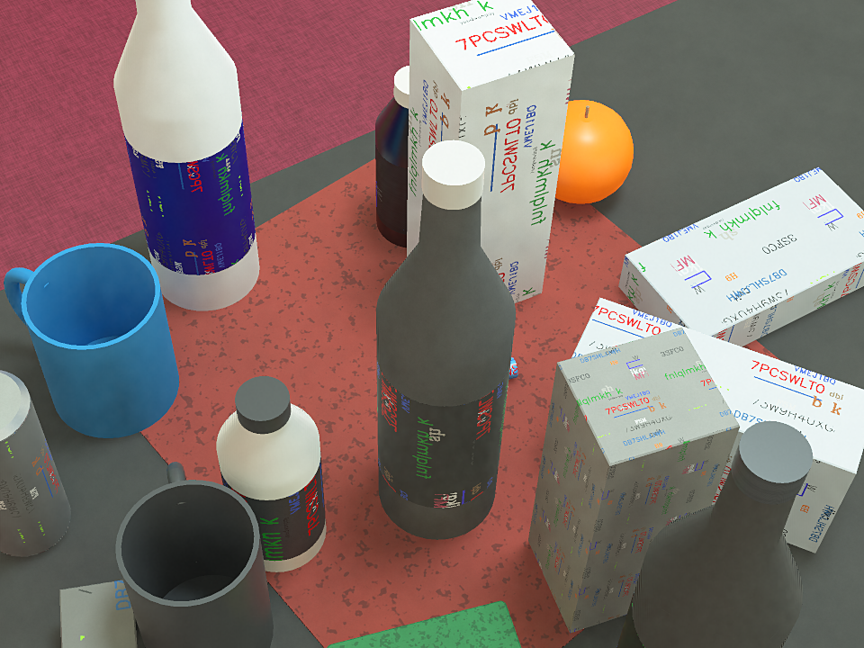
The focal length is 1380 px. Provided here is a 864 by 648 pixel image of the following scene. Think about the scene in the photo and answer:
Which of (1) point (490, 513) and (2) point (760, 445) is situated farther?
(1) point (490, 513)

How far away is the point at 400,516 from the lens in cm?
86.5

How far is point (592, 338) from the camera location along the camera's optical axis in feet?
2.79

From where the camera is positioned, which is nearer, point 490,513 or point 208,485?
point 208,485

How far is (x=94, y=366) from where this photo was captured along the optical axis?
33.44 inches

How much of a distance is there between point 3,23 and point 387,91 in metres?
0.65

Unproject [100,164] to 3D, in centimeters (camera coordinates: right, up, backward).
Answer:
(-49.9, 24.0, -207.5)

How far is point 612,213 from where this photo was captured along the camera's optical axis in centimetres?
104.8

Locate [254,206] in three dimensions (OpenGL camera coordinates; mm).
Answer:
(-135, 89, -1044)

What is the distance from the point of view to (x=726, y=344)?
850 millimetres

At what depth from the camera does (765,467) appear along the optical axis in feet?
1.83

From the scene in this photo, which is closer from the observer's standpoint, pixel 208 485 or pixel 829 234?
pixel 208 485

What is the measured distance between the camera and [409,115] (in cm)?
89.6

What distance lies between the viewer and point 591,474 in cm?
71.4

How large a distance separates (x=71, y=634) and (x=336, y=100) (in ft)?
4.87

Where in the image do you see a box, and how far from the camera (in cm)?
[497, 108], 82.1 cm

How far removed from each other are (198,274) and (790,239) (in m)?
0.42

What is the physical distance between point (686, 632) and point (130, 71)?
0.46 metres
